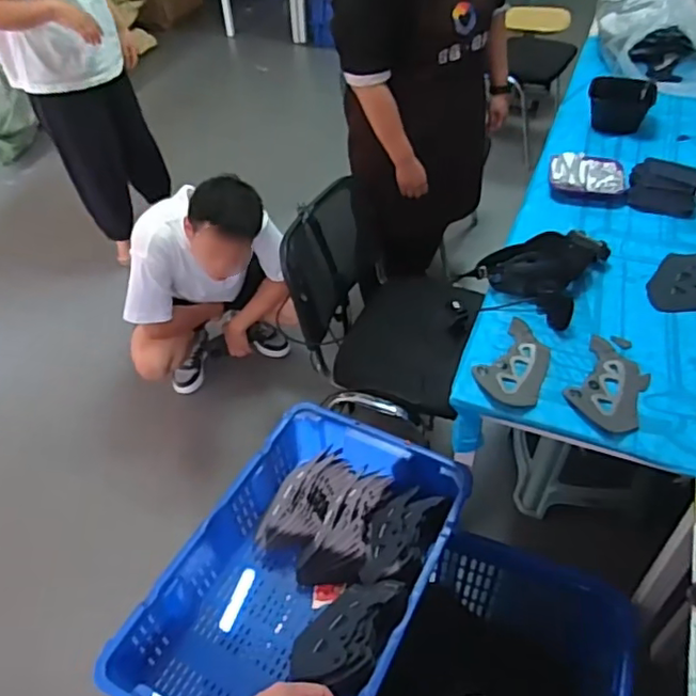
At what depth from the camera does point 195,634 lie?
1226 mm

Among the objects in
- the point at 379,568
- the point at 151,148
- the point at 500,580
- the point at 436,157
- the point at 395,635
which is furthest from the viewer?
the point at 151,148

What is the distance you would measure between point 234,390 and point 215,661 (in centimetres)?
116.2

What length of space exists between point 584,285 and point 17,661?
5.514 ft

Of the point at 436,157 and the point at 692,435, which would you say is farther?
the point at 436,157

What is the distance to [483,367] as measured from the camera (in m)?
1.213

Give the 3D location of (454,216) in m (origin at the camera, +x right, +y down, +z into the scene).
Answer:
(0.360, -0.447, 2.131)

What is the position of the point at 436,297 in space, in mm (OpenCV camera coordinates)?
(306, -176, 2185)

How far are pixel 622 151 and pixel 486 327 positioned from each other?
3.018 ft

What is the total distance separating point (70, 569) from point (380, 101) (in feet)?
5.164

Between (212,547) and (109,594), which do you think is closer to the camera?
(212,547)

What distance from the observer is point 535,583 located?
1458 mm

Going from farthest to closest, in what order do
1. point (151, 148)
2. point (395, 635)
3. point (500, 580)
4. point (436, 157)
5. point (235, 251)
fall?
1. point (151, 148)
2. point (436, 157)
3. point (235, 251)
4. point (500, 580)
5. point (395, 635)

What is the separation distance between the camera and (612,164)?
1740mm

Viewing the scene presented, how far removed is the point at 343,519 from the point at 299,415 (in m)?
0.256

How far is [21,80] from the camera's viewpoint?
2177 millimetres

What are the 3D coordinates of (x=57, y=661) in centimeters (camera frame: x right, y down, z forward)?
(-75.1, 80.9, 162.4)

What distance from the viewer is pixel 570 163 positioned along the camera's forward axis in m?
1.723

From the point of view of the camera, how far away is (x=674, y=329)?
130.3 cm

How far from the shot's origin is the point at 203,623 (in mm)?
1245

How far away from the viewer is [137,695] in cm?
102.1

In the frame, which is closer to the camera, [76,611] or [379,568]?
[379,568]

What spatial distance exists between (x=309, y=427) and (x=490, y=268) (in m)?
0.546
